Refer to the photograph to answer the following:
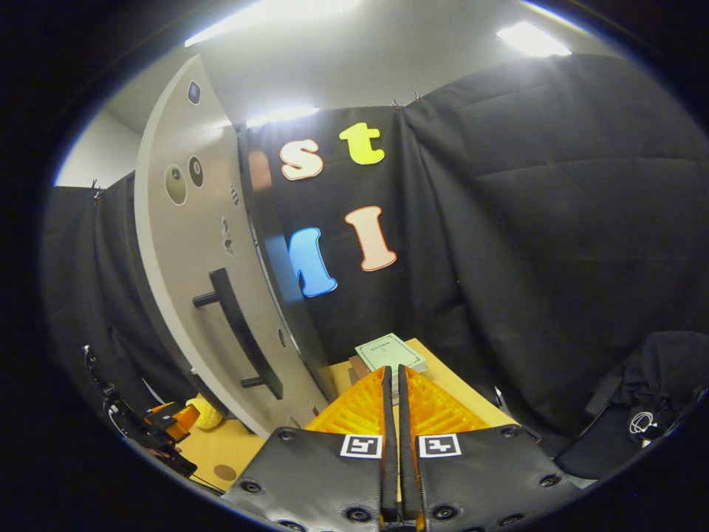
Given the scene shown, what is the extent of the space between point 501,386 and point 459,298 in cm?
50.9

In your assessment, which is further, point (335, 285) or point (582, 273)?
point (335, 285)

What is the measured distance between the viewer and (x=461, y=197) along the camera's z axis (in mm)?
820

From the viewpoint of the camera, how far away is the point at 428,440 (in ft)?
0.186

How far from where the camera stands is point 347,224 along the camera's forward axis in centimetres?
96.0

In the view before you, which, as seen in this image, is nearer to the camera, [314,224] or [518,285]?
[518,285]

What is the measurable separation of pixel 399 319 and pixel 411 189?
668mm

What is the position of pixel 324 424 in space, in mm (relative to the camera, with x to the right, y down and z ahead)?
(-16, 75, 78)

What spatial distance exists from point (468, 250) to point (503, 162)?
0.415 m

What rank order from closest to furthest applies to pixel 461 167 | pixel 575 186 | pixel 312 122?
1. pixel 575 186
2. pixel 461 167
3. pixel 312 122

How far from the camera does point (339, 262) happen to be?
950mm

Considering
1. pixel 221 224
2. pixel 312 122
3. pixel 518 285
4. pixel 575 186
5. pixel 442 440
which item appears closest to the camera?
pixel 442 440

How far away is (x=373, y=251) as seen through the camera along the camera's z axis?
0.983m

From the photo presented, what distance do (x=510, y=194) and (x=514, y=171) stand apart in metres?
0.099

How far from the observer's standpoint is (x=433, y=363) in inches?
28.02

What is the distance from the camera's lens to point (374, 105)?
3.273 feet

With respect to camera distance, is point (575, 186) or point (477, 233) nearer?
point (575, 186)

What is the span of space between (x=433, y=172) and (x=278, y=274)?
82.3 cm

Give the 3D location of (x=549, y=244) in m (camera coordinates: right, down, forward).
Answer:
(0.597, -0.084, 0.542)

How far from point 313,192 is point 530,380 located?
124.0 centimetres

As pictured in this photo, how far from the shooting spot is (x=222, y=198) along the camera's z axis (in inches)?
12.10

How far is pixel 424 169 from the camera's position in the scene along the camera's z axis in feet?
3.187

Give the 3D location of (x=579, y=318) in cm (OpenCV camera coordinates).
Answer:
(69.4, 18.9, 46.3)
